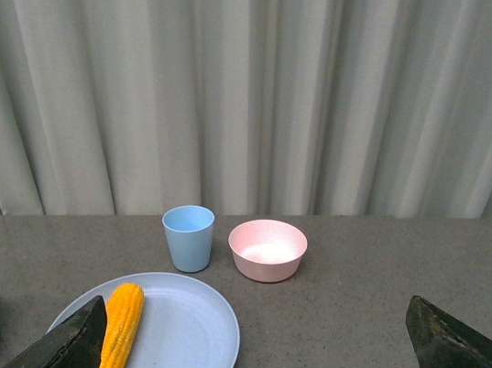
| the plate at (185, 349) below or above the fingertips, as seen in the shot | below |
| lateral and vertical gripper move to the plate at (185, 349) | 1.9 in left; 10.8 in down |
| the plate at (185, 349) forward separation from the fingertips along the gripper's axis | 8.7 in |
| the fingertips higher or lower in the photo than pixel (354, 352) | higher |
